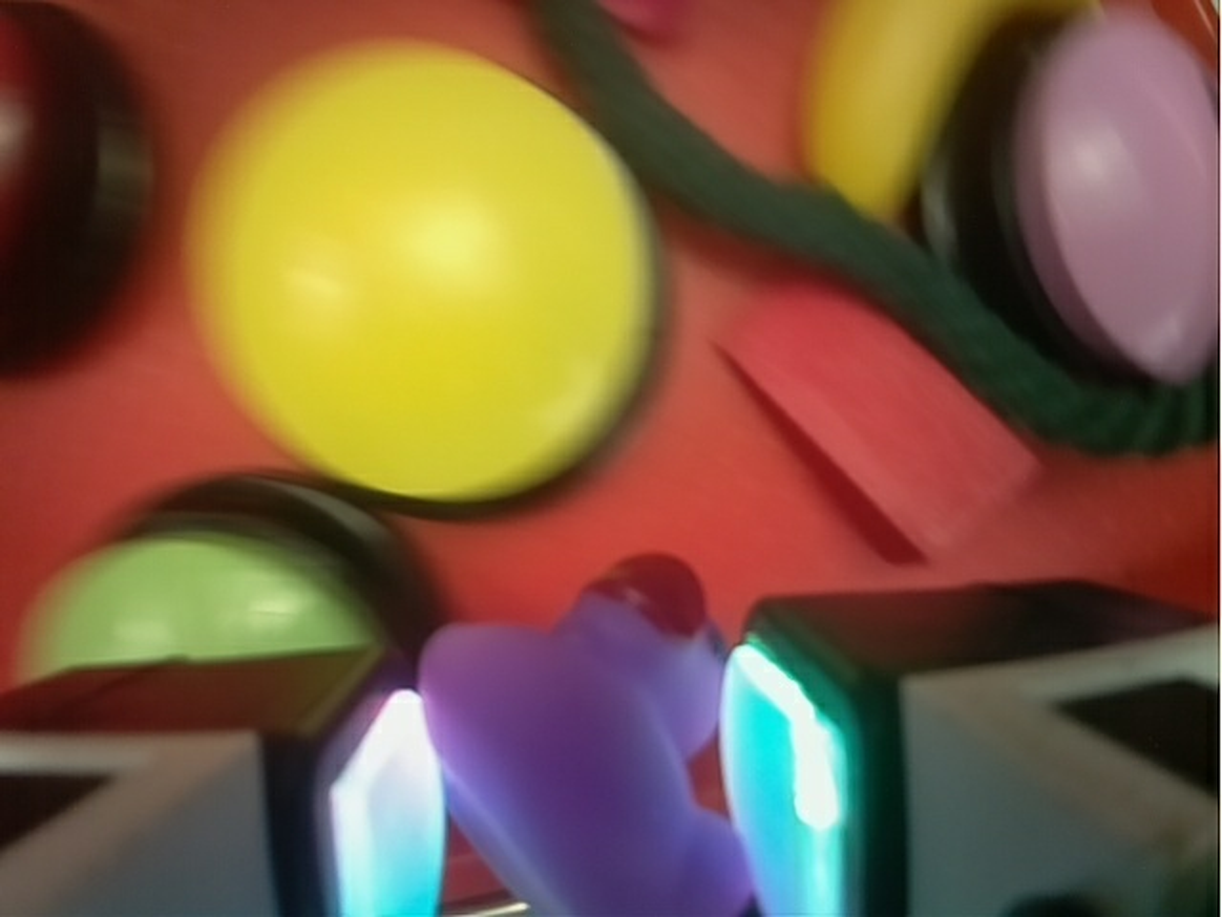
Query: Once the image is turned upside down by a half-turn rotation, is the red block at pixel [919, 459] on the right or left of the pink-topped button at pixel [1117, 125]?
Result: right
Query: Does moving the pink-topped button at pixel [1117, 125] to the image centre require increasing its x-coordinate?
Result: no
Query: If the left and right halves of the photo were swapped, would the red block at pixel [919, 459] end up in the left half?
Result: yes
